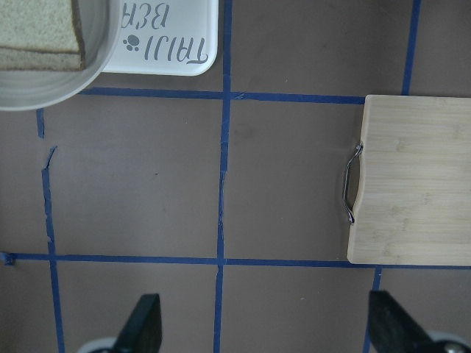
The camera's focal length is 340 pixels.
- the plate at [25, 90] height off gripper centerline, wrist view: up by 12.6 cm
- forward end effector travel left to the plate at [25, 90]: 17.9 cm
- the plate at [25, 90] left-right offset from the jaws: left by 21.6 cm
